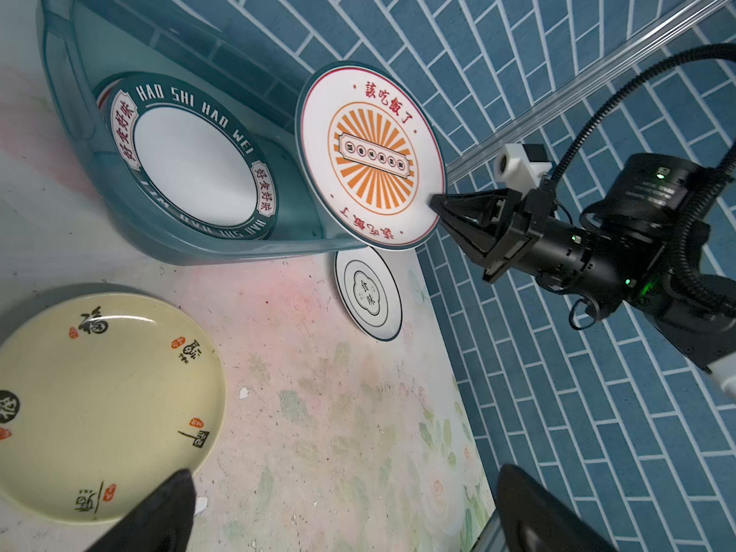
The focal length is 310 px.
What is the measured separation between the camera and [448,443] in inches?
23.12

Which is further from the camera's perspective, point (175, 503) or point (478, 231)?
point (478, 231)

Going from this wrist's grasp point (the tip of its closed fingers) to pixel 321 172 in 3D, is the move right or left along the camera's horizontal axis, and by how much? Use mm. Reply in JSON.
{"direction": "left", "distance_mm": 32}

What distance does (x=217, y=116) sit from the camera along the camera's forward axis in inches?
13.89

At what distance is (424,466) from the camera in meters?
0.499

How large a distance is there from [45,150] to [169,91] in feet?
0.406

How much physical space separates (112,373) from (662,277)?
46.0 cm

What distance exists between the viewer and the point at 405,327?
621 mm

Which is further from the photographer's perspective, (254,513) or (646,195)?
(646,195)

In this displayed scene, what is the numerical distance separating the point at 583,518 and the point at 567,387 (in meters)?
0.234

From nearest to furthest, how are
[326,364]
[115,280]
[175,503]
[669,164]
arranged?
[175,503], [115,280], [669,164], [326,364]

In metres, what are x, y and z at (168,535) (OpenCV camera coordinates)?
(-0.048, 0.058, 0.066)

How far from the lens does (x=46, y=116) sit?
254 millimetres

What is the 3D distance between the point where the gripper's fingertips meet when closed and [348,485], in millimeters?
328

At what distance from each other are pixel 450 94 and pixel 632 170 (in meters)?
0.420

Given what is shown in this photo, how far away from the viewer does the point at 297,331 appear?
388 millimetres

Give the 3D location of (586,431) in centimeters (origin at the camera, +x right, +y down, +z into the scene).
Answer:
(43.4, 29.3, 63.2)

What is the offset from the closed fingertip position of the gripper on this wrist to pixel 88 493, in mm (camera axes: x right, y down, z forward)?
(-180, 79, 92)

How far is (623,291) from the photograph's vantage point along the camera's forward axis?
1.001 feet

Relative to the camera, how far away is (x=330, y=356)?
0.418m

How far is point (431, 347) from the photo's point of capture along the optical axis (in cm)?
67.9

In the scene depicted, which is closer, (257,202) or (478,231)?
(478,231)

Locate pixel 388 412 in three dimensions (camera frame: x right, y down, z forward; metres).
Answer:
(0.029, 0.202, 0.476)

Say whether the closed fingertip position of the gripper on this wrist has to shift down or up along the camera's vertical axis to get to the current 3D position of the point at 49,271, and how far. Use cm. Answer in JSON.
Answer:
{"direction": "up", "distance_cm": 6.0}

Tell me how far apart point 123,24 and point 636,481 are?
1.028 m

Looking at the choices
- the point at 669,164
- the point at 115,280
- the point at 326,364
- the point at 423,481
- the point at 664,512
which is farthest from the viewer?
the point at 664,512

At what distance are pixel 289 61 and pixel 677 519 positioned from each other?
954 mm
